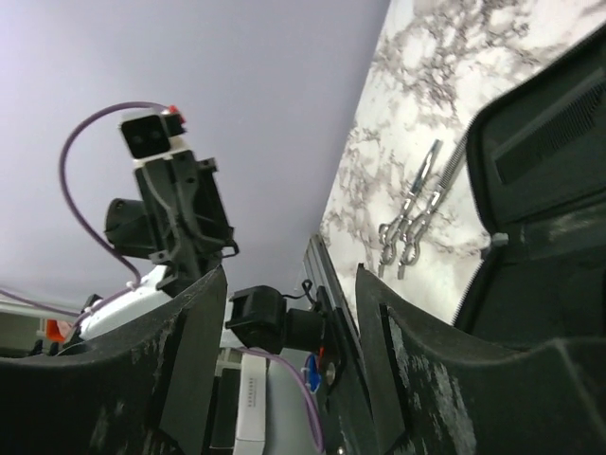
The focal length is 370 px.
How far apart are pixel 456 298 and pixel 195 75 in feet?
2.02

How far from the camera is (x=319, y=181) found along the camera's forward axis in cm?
79.2

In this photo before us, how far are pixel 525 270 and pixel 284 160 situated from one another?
1.957 ft

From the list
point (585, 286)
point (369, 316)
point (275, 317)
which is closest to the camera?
point (369, 316)

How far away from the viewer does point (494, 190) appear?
0.871ft

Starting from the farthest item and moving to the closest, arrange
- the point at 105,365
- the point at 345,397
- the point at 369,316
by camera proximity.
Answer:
the point at 345,397 → the point at 369,316 → the point at 105,365

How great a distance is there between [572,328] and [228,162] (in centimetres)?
67.7

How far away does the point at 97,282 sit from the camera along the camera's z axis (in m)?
0.82

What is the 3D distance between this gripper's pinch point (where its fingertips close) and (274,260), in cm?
71.3

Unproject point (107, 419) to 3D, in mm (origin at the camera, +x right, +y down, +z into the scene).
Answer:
(-33, 32, 61)

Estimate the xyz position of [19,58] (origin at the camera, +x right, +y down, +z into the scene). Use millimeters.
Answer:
(-503, -301, 647)

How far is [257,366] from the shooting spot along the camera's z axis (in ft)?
3.26

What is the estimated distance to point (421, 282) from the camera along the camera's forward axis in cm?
35.7

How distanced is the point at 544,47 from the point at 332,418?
1.528 feet

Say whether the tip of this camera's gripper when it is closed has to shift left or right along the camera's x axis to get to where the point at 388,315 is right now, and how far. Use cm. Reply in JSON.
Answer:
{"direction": "right", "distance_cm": 2.8}

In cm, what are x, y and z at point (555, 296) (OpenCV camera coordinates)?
(13.1, 3.5, 19.3)

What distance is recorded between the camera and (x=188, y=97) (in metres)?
0.70

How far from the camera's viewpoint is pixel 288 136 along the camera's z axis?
0.75 metres

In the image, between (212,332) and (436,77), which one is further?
(436,77)

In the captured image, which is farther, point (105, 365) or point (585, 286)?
point (585, 286)

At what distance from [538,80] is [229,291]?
76.8cm

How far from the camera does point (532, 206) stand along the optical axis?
23.2 centimetres

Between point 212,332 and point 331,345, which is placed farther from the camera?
point 331,345

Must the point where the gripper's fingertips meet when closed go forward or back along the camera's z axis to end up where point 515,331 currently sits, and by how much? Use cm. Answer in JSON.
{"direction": "forward", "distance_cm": 5.7}

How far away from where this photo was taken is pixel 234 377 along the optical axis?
98.6cm

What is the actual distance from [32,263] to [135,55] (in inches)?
19.44

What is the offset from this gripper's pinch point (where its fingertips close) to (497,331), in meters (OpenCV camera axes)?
(0.120, 0.041, 0.069)
